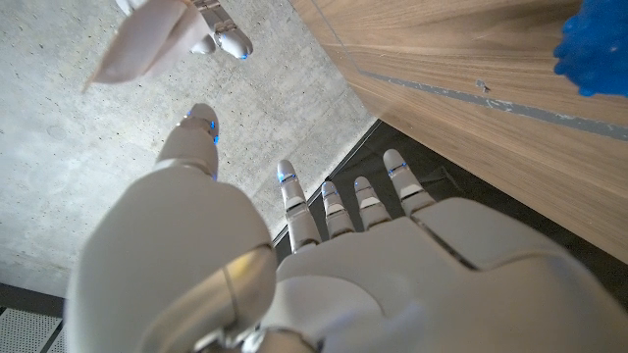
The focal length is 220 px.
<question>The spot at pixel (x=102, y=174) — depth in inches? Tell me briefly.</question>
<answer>33.1 inches or so.</answer>
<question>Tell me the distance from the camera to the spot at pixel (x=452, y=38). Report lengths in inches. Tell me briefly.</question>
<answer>The camera is 10.6 inches from the spot at pixel (x=452, y=38).</answer>
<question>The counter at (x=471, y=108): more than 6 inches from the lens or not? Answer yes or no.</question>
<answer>yes</answer>
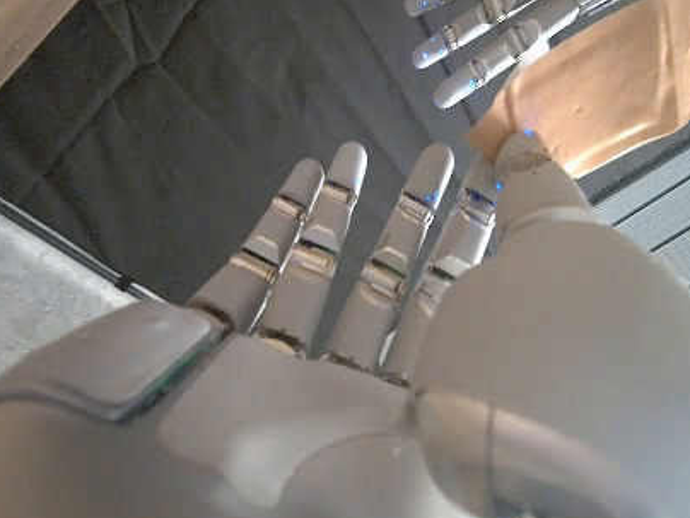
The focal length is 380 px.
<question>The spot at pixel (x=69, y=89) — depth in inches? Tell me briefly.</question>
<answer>26.0 inches or so.</answer>
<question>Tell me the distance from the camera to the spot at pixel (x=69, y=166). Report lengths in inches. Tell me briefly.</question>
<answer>The camera is 28.6 inches from the spot at pixel (x=69, y=166).</answer>
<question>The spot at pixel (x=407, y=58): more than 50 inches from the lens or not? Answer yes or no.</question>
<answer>no</answer>
